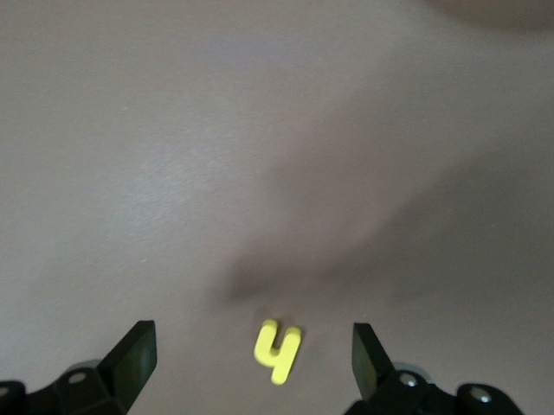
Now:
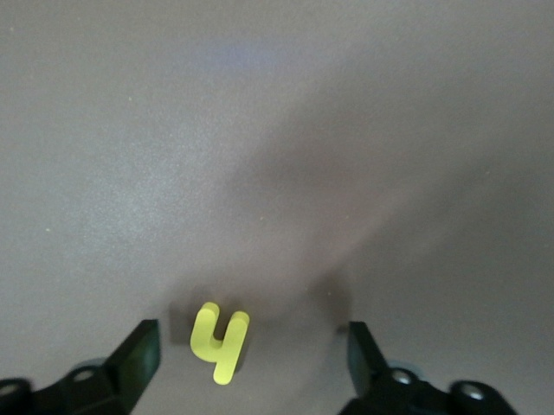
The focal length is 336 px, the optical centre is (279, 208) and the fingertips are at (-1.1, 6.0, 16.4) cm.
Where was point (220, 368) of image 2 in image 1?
[277, 372]
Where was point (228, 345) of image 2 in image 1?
[284, 353]
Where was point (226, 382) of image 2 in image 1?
[281, 383]
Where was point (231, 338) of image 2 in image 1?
[287, 348]
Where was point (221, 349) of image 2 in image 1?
[278, 356]
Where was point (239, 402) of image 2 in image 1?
[292, 399]
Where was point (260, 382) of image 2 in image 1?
[308, 383]
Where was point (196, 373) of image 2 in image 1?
[256, 376]
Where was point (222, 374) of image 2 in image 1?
[279, 376]
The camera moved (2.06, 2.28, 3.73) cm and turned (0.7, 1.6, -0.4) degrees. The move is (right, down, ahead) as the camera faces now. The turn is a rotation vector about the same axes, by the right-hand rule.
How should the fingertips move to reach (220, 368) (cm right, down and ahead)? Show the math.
In image 1: (277, 372)
Lens distortion: small
Corrected for the turn = (277, 372) rotated by (-0.7, -1.6, 0.4) degrees = (266, 377)
Shift in x = 266 - 220 = 46 px
Pixels from centre = 266 - 279 = -13 px
Depth = (focal length · move right - pixels from centre · move ahead) / shift = (336 · 2.06 - (-13) · 3.73) / 46 = (692.16 - (-48.49)) / 46 = 740.65 / 46 = 16.1 cm
Right of the camera = (x - centre x) · depth / focal length = (220 - 279) · 16.1 / 336 = -2.8 cm
Down from the camera = (y - centre y) · depth / focal length = (368 - 208) · 16.1 / 336 = 7.7 cm
From the fingertips = (right, down, depth) - fingertips = (-2.8, 7.7, 16.1) - (-1.1, 6.0, 16.4) = (-1.7, 1.7, -0.3) cm
Would the fingertips close on that exact spot? maybe
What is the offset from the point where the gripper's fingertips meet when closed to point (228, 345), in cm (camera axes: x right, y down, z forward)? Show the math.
In image 1: (284, 353)
Lens distortion: small
Corrected for the turn = (284, 353) rotated by (-0.7, -1.6, 0.4) degrees = (274, 358)
Shift in x = 274 - 228 = 46 px
Pixels from centre = 274 - 279 = -5 px
Depth = (focal length · move right - pixels from centre · move ahead) / shift = (336 · 2.06 - (-5) · 3.73) / 46 = (692.16 - (-18.65)) / 46 = 710.81 / 46 = 15.5 cm
Right of the camera = (x - centre x) · depth / focal length = (228 - 279) · 15.5 / 336 = -2.4 cm
Down from the camera = (y - centre y) · depth / focal length = (345 - 208) · 15.5 / 336 = 6.3 cm
From the fingertips = (right, down, depth) - fingertips = (-2.4, 6.3, 15.5) - (-1.1, 6.0, 16.4) = (-1.3, 0.3, -0.9) cm
Would the fingertips close on that exact spot? yes
